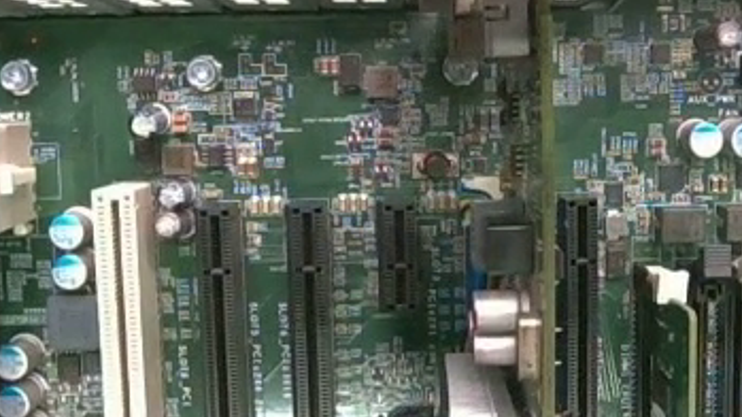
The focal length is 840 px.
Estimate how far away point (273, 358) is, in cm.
19.7
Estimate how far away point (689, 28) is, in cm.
19.6
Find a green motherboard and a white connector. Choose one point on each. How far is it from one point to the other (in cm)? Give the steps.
Green motherboard: at (334, 149), depth ≈ 19.4 cm
White connector: at (122, 207), depth ≈ 18.0 cm
Gap across the image ≈ 4.6 cm
Depth gap = 19.4 − 18.0 = 1.4 cm
Straight-line distance = √(gap across the image² + depth gap²) = √(4.6² + 1.4²) = 4.8 cm
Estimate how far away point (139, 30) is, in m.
0.191
